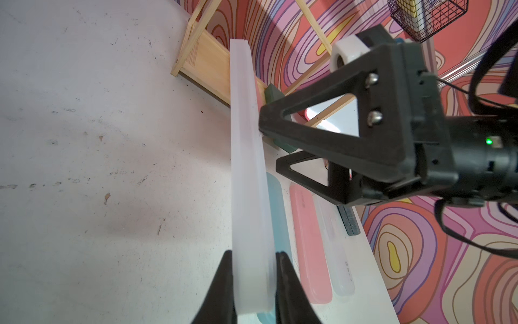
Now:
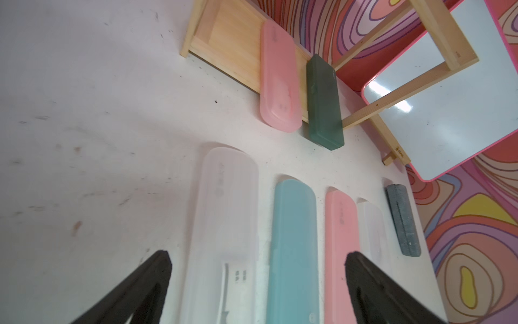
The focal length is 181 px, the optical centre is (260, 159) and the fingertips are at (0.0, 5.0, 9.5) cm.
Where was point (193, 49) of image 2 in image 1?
[183, 70]
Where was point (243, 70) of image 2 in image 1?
[221, 89]
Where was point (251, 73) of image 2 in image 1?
[226, 92]
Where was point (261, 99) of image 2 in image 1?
[232, 112]
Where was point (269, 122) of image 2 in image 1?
[243, 129]
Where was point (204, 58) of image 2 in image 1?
[192, 77]
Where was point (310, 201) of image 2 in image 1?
[280, 190]
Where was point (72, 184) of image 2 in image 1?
[99, 163]
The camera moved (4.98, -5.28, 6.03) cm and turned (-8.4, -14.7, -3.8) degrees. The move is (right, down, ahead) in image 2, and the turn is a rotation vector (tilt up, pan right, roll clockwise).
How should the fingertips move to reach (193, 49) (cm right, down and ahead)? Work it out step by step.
Same point in image 1: (183, 70)
Lens distortion: small
Corrected for the turn = (183, 70) rotated by (8.4, 14.7, 3.8) degrees = (236, 39)
Disparity in x = 236 − 193 = 43 px
Pixels from centre = 236 − 260 = -24 px
Depth = (focal length × move right − pixels from centre × move ahead) ÷ disparity = (181 × 4.98 − (-24) × 6.03) ÷ 43 = (901.38 − (-144.72)) ÷ 43 = 1046.1 ÷ 43 = 24.3 cm
Right of the camera ≈ -9.0 cm
Down from the camera ≈ -13.8 cm
From the fingertips = (right, down, depth) − fingertips = (-9.0, -13.8, 24.3) − (0.0, 5.0, 9.5) = (-9.0, -18.8, 14.8) cm
Between the fingers? no
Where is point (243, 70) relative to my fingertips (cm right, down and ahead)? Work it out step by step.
Same point in image 1: (221, 89)
Lens distortion: small
Corrected for the turn = (221, 89) rotated by (8.4, 14.7, 3.8) degrees = (273, 57)
Disparity in x = 273 − 243 = 30 px
Pixels from centre = 273 − 260 = 13 px
Depth = (focal length × move right − pixels from centre × move ahead) ÷ disparity = (181 × 4.98 − 13 × 6.03) ÷ 30 = (901.38 − 78.39) ÷ 30 = 822.99 ÷ 30 = 27.4 cm
Right of the camera ≈ -2.5 cm
Down from the camera ≈ -12.6 cm
From the fingertips = (right, down, depth) − fingertips = (-2.5, -12.6, 27.4) − (0.0, 5.0, 9.5) = (-2.5, -17.6, 17.9) cm
Between the fingers? no
